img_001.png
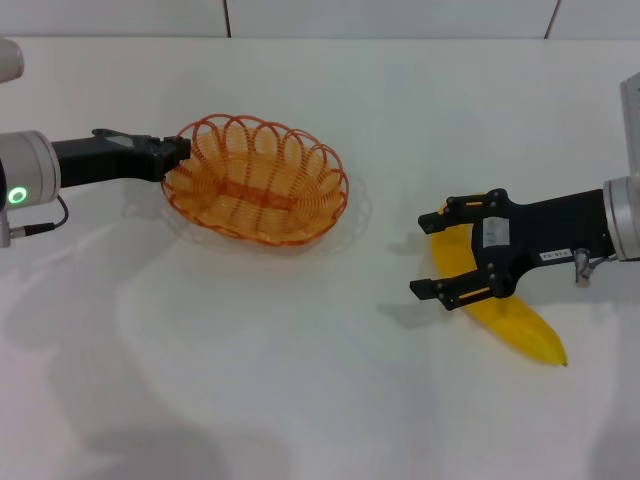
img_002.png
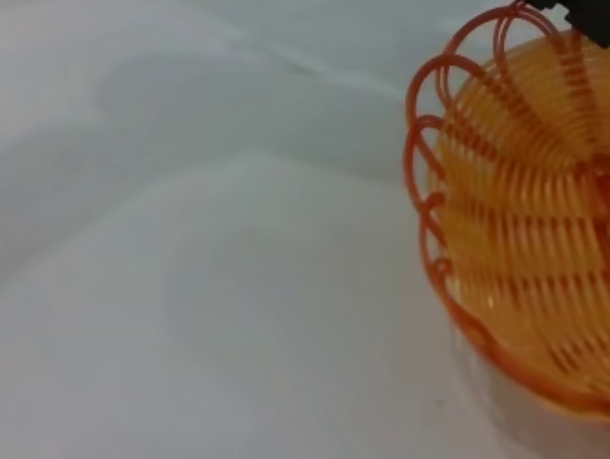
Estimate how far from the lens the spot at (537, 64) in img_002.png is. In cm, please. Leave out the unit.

38.7

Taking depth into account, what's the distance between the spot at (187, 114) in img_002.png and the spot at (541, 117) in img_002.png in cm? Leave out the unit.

15.7

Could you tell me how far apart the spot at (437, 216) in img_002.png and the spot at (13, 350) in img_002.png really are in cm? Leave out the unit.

14.5

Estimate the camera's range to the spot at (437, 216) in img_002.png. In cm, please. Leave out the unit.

36.4

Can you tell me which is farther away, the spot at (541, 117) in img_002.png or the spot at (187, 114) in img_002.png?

spot at (187, 114) in img_002.png

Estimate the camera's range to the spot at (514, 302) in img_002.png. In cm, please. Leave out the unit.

34.6

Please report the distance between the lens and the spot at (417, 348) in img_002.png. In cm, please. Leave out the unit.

35.2

